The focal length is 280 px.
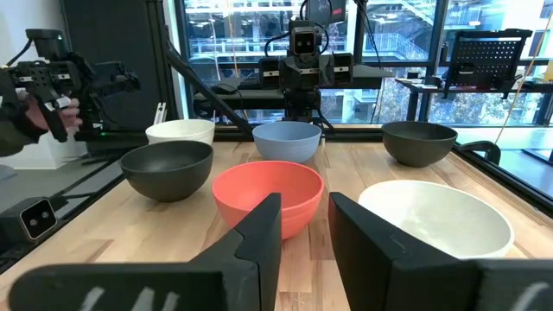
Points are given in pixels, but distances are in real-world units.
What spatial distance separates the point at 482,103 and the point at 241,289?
14.182ft

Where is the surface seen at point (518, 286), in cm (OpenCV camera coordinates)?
(3.1, 1.7, 3.6)

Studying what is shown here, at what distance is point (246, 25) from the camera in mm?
3317

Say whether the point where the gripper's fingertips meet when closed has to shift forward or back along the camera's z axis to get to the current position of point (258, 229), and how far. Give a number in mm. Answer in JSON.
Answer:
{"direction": "back", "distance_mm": 36}

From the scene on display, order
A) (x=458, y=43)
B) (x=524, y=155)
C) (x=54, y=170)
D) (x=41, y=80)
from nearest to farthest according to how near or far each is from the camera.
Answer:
1. (x=41, y=80)
2. (x=458, y=43)
3. (x=54, y=170)
4. (x=524, y=155)

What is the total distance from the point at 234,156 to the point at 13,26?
9.035 ft

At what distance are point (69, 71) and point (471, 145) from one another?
954mm

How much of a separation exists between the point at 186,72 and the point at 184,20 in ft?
10.191

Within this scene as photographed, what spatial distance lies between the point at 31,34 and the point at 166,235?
58.8cm

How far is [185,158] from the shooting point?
54.0 centimetres

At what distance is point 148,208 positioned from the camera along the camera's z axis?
1.511 ft

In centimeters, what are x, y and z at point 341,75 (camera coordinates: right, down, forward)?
(12.1, -16.4, 57.4)

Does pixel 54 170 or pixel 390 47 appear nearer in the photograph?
pixel 54 170

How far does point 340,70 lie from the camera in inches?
22.51

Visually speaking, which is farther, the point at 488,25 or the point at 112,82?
the point at 488,25

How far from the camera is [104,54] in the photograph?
2716mm

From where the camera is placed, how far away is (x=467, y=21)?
330.9 cm

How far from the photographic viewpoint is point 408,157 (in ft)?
1.909

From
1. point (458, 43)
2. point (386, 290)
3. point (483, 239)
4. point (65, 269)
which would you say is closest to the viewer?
point (65, 269)

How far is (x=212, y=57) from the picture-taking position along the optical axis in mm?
3487

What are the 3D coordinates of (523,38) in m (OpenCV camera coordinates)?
(1.725, -0.843, 1.999)

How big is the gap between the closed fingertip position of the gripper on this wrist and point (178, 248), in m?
0.316

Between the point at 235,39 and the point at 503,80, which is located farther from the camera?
the point at 235,39

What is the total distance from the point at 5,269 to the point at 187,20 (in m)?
3.592

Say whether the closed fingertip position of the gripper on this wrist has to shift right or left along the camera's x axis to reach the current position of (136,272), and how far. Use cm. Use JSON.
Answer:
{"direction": "left", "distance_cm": 2.9}

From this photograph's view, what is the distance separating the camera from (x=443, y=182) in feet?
1.763

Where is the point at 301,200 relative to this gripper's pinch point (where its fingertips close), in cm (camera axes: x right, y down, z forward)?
(1.8, 4.7, 30.4)
